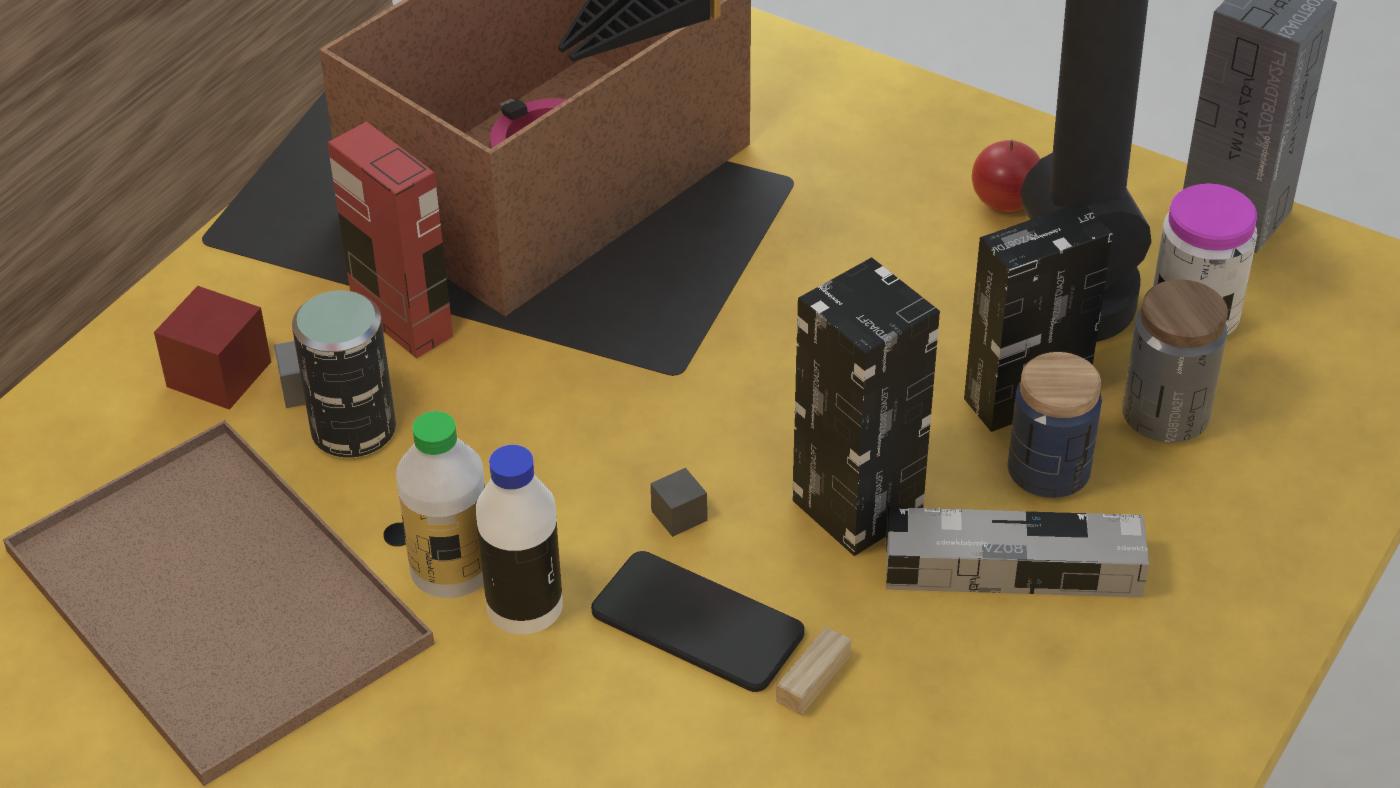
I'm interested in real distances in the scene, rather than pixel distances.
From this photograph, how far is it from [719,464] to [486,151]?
30.0 centimetres

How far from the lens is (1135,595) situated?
1725 millimetres

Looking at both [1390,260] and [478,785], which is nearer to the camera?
[478,785]

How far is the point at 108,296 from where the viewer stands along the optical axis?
231.7cm

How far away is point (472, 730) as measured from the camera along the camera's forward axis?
1.648 metres

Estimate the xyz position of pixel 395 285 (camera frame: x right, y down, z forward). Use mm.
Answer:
(-239, -85, 1870)

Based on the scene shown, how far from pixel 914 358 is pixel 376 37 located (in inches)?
22.93

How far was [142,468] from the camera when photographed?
5.945 ft

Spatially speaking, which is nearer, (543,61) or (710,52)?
(710,52)

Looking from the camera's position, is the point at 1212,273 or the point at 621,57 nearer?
the point at 1212,273

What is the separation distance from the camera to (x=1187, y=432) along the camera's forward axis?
1825 millimetres

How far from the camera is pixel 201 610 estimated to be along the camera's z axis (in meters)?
1.723

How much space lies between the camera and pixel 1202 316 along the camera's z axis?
176.8 cm

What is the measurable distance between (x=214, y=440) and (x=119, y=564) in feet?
0.450

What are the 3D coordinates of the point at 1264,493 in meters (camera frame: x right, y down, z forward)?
(0.427, 0.075, 1.800)

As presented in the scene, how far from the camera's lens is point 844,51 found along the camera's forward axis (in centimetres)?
219.8

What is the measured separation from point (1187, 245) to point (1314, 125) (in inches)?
54.93

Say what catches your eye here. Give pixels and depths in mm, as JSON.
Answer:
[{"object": "jar", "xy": [1210, 243], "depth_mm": 1841}]
